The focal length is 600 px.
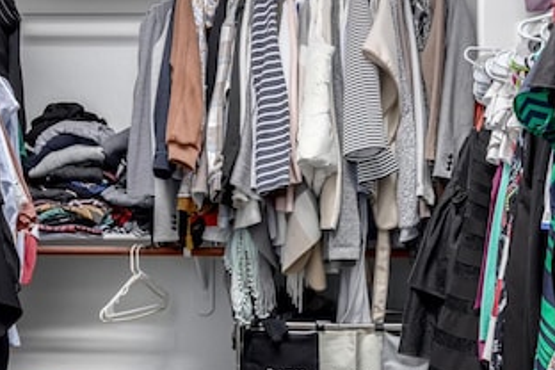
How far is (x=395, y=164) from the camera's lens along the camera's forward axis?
190 cm

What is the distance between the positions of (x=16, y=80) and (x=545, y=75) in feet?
5.95

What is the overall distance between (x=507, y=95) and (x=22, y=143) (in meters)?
1.56

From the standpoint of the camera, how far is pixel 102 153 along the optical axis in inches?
85.8

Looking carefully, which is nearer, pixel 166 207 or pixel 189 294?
pixel 166 207

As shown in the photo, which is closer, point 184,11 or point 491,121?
point 491,121

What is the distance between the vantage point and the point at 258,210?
189 centimetres

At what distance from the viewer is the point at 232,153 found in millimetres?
1847

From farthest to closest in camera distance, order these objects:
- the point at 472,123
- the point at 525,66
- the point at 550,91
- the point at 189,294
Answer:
the point at 189,294
the point at 472,123
the point at 525,66
the point at 550,91

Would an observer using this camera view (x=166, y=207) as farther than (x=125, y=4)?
No

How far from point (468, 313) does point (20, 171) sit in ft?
4.40

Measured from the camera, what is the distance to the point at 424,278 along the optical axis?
5.63ft

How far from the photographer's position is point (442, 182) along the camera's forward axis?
193 cm

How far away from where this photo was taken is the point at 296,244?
1.87 metres

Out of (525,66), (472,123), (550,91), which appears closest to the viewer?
(550,91)

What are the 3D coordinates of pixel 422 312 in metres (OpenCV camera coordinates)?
(0.43, 0.38, 1.74)

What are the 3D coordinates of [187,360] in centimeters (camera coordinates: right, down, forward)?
(-36, 71, 241)

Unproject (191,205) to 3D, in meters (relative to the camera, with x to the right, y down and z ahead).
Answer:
(-0.28, 0.07, 1.96)

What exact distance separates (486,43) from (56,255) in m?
1.68

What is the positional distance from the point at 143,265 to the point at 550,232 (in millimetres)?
1724

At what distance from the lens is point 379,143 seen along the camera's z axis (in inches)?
71.9

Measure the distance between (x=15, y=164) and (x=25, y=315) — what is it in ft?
3.02

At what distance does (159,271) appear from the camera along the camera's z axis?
244cm
